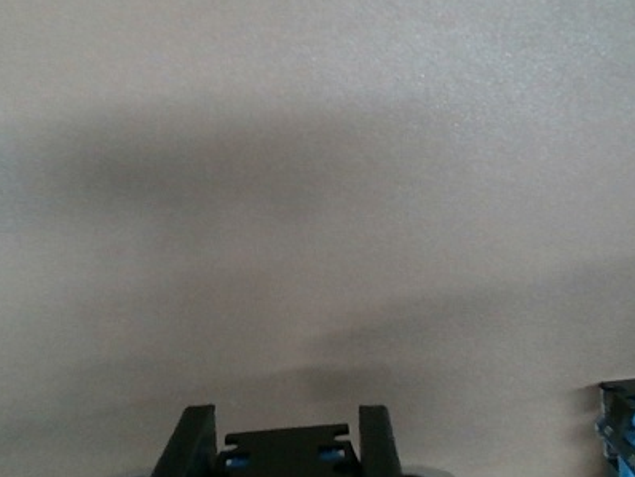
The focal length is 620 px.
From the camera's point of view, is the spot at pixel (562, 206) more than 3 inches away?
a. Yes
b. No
a
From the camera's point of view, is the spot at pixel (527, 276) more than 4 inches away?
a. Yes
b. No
a
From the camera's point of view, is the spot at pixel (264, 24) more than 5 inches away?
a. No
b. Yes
b
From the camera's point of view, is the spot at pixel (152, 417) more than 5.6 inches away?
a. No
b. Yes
b
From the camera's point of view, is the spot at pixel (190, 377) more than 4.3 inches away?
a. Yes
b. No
a
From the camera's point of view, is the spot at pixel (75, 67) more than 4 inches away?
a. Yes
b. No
a
